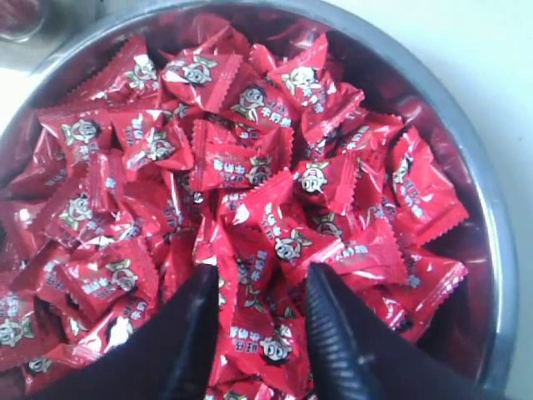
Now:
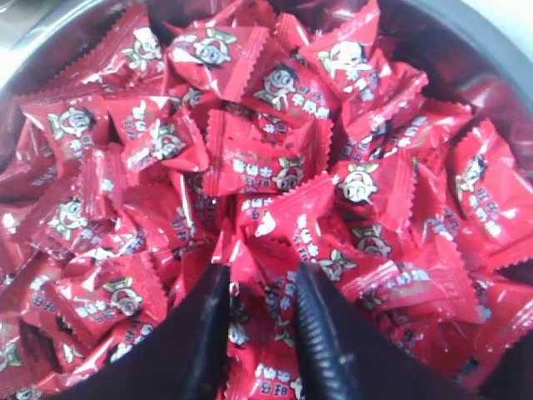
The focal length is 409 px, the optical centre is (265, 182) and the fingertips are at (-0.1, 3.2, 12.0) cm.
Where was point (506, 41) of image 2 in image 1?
[423, 66]
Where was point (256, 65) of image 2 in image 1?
[231, 84]
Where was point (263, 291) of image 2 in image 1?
[236, 264]
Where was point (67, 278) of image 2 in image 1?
[75, 261]
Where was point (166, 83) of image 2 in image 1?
[159, 99]
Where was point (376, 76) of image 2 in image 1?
[325, 93]
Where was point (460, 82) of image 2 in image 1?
[395, 99]
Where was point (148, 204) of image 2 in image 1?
[144, 196]
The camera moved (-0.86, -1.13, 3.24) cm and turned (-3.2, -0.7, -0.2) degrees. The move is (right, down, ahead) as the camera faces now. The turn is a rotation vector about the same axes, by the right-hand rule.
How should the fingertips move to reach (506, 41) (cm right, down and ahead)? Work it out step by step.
In image 1: (423, 66)
Lens distortion: small
Corrected for the turn = (423, 66) rotated by (3.2, 0.7, 0.2) degrees = (432, 41)
Parallax in x = 432 − 506 = -74 px
Pixels from centre = 432 − 265 = 167 px
Depth = (focal length × move right − pixels from centre × move ahead) ÷ parallax = (409 × (-0.86) − 167 × 3.24) ÷ (-74) = (-351.74 − 541.08) ÷ (-74) = -892.82 ÷ (-74) = 12.1 cm
Right of the camera = (x − centre x) × depth ÷ focal length = (506 − 265) × 12.1 ÷ 409 = 7.1 cm
Down from the camera = (y − centre y) × depth ÷ focal length = (41 − 182) × 12.1 ÷ 409 = -4.2 cm
From the fingertips = (right, down, depth) − fingertips = (7.1, -4.2, 12.1) − (-0.1, 3.2, 12.0) = (7.2, -7.4, 0.1) cm
If I closed now, would that point be between the fingertips? no
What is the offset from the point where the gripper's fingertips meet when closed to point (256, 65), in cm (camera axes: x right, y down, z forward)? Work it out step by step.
In image 1: (231, 84)
Lens distortion: small
Corrected for the turn = (231, 84) rotated by (3.2, 0.7, 0.2) degrees = (236, 59)
Parallax in x = 236 − 256 = -20 px
Pixels from centre = 236 − 265 = -29 px
Depth = (focal length × move right − pixels from centre × move ahead) ÷ parallax = (409 × (-0.86) − (-29) × 3.24) ÷ (-20) = (-351.74 − (-93.96)) ÷ (-20) = -257.78 ÷ (-20) = 12.9 cm
Right of the camera = (x − centre x) × depth ÷ focal length = (256 − 265) × 12.9 ÷ 409 = -0.3 cm
Down from the camera = (y − centre y) × depth ÷ focal length = (65 − 182) × 12.9 ÷ 409 = -3.7 cm
From the fingertips = (right, down, depth) − fingertips = (-0.3, -3.7, 12.9) − (-0.1, 3.2, 12.0) = (-0.2, -6.9, 0.9) cm
If I closed now, would that point be between the fingertips? no
